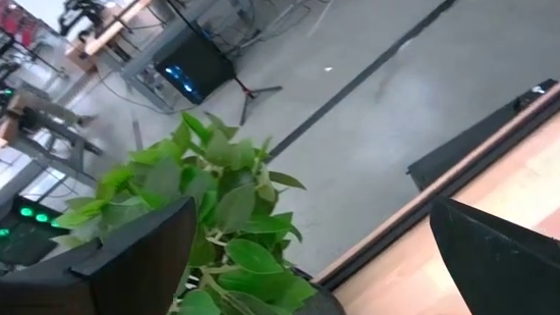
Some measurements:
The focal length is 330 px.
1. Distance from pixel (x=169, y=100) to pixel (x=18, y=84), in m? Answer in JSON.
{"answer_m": 1.693}
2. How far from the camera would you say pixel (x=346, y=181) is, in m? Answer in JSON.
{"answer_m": 1.721}
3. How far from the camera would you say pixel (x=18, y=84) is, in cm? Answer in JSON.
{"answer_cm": 338.7}
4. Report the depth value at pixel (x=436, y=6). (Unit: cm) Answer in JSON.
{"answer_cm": 208.2}
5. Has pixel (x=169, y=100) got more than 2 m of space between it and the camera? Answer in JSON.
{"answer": true}
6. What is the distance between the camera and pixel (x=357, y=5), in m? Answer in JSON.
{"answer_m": 2.532}
